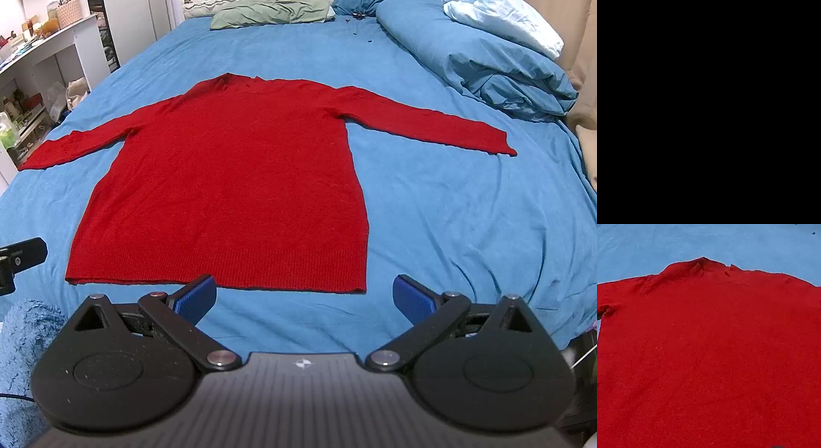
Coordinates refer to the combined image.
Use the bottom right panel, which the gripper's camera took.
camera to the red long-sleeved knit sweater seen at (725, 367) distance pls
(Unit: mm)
431 mm or so.
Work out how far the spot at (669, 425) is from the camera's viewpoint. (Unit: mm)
Maybe 340 mm.
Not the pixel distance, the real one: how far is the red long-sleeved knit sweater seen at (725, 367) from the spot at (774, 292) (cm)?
Roughly 26.9 cm.
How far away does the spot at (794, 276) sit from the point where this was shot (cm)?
Estimated at 73.8 cm.
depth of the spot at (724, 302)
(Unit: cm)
It's 58.3 cm away.
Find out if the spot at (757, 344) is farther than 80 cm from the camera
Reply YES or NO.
NO
